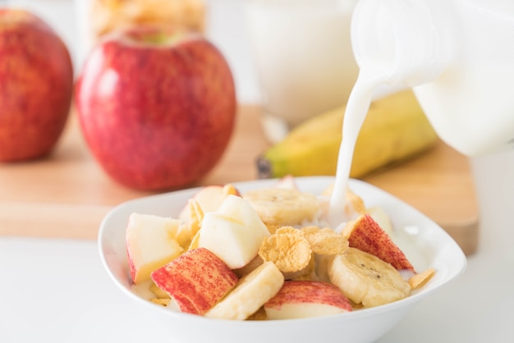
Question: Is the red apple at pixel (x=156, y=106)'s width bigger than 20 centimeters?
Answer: no

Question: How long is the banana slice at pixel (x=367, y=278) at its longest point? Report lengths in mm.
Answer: roughly 32 millimeters

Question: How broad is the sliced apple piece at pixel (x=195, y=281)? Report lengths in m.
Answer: roughly 0.031 meters

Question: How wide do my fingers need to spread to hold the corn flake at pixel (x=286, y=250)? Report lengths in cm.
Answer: roughly 1.9 centimeters

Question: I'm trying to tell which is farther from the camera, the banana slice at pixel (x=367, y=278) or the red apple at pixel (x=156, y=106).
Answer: the red apple

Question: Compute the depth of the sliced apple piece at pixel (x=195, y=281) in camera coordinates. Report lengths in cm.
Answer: roughly 44.5 centimeters

